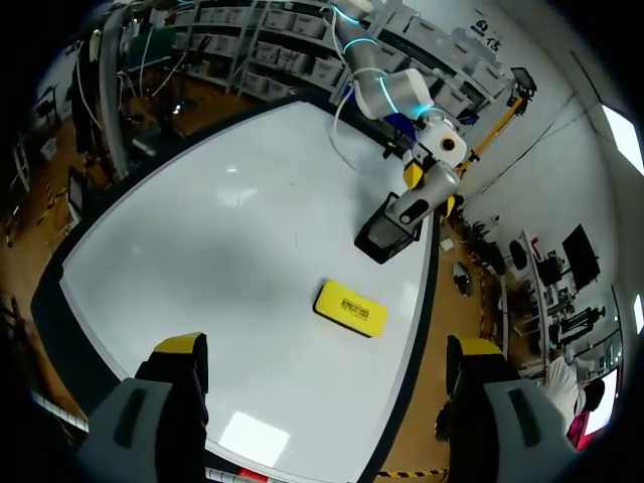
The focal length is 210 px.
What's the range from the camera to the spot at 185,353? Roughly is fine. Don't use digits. six centimetres
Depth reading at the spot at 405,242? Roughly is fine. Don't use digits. thirty-three centimetres
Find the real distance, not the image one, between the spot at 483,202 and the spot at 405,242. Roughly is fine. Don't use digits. two hundred seventy-two centimetres
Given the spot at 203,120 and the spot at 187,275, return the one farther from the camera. the spot at 203,120
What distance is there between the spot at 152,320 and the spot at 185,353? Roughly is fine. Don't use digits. twenty-three centimetres
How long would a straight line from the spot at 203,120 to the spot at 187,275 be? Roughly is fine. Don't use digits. two hundred one centimetres
